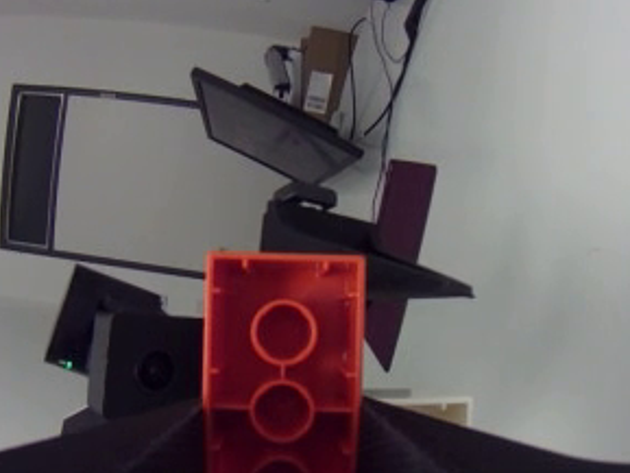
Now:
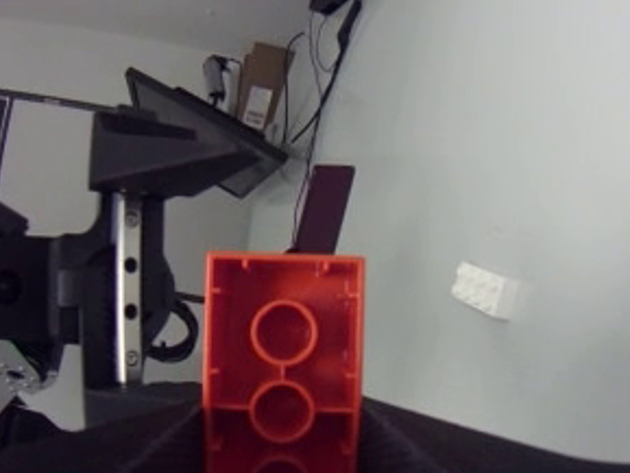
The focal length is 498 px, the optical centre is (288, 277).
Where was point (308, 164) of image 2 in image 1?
[383, 158]
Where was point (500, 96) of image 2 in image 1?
[595, 109]
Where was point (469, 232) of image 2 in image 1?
[568, 250]
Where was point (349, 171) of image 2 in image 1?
[431, 169]
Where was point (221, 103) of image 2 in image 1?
[286, 95]
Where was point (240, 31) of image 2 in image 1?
[295, 15]
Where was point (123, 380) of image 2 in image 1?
hidden
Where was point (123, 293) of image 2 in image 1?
hidden
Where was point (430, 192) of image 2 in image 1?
[523, 203]
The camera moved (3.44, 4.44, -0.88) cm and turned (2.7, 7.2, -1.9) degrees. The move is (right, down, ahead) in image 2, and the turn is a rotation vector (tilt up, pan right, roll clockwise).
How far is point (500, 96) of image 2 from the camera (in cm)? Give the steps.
In image 1: (595, 109)
Lens distortion: too large to triangulate
Estimated depth ≈ 41.3 cm
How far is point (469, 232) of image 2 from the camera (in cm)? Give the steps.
In image 1: (568, 250)
Lens distortion: too large to triangulate
Estimated depth ≈ 43.7 cm
